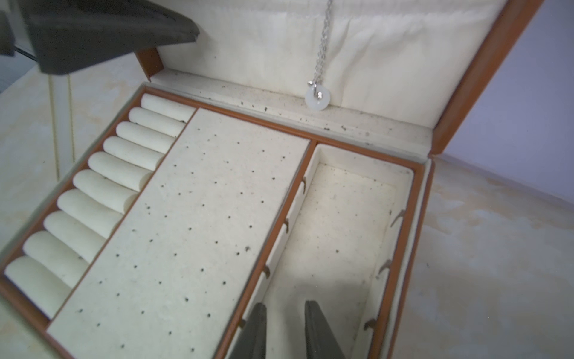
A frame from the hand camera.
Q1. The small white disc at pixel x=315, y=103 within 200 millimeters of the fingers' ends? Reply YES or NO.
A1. YES

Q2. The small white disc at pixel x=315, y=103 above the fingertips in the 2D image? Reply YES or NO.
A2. YES

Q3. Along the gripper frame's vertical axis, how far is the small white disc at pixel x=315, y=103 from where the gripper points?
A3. 77 millimeters up

